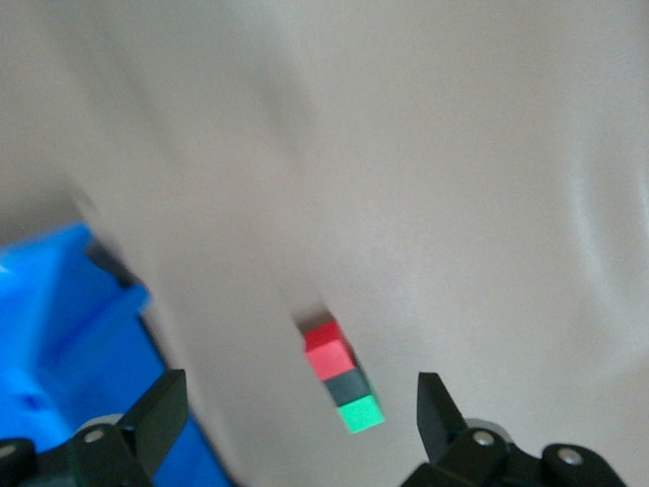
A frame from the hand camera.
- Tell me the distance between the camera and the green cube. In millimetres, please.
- About 358 mm.
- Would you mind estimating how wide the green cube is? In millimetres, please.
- About 35 mm.
